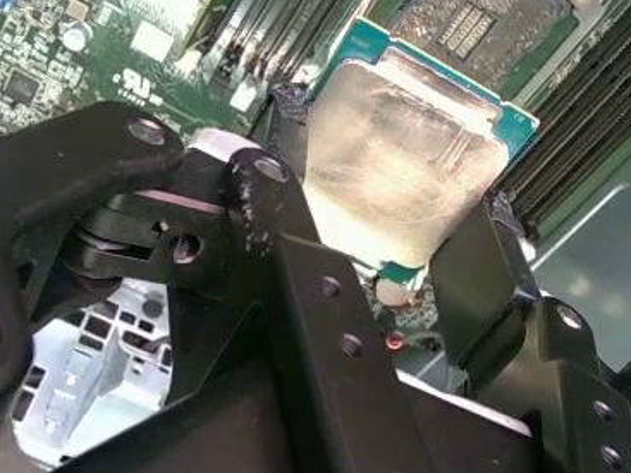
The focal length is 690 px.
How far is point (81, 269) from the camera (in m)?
0.097
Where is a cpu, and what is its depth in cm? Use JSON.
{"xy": [404, 162], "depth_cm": 14.4}
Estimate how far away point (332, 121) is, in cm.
13.9
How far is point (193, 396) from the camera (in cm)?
7.4
